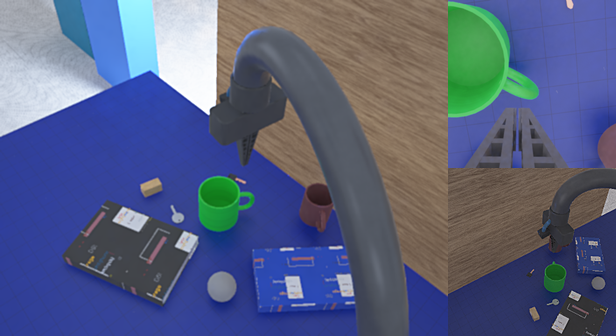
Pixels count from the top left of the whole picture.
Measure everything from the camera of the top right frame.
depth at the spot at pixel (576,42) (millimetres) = 279
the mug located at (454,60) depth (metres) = 0.270
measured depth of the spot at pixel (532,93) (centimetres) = 21.8
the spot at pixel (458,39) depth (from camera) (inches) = 10.4
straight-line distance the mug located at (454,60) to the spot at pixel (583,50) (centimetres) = 14.5
